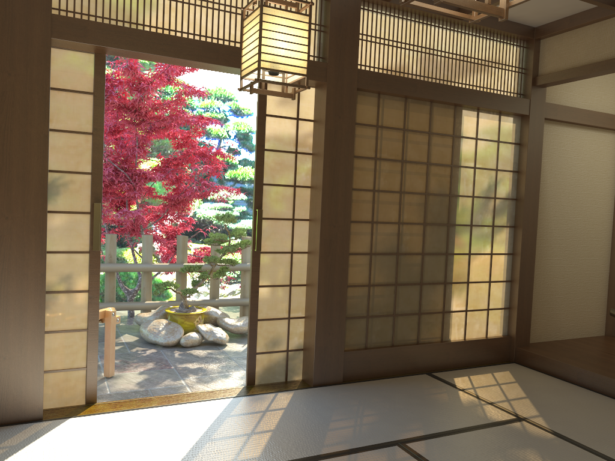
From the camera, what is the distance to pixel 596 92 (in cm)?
521

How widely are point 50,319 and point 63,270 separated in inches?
12.4

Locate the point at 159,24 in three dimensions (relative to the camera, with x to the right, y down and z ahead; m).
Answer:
(-0.94, -1.31, 3.39)

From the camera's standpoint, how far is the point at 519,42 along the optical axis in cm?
475

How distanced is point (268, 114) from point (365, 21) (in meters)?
1.06

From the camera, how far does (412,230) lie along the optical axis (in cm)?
436

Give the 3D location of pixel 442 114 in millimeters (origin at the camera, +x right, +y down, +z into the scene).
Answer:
(1119, -964, 4420)

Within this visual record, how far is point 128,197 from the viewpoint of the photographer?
639 centimetres

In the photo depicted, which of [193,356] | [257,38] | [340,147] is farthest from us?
[193,356]

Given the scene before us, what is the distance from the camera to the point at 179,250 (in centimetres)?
624

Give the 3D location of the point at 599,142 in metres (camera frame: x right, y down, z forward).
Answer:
(2.89, -0.87, 5.27)

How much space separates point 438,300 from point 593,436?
157cm

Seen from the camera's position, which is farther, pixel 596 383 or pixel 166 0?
pixel 596 383

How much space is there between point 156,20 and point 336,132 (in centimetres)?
141

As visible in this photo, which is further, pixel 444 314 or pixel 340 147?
pixel 444 314

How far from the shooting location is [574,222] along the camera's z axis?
5.19 meters

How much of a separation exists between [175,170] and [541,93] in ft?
13.8

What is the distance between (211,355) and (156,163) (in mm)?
5486

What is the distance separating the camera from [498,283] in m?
4.82

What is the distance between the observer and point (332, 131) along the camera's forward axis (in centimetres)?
387

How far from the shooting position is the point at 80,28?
3.11 m

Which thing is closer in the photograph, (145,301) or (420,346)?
(420,346)

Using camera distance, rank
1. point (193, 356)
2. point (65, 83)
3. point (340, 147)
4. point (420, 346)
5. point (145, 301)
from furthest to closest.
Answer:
point (145, 301) > point (193, 356) > point (420, 346) > point (340, 147) > point (65, 83)
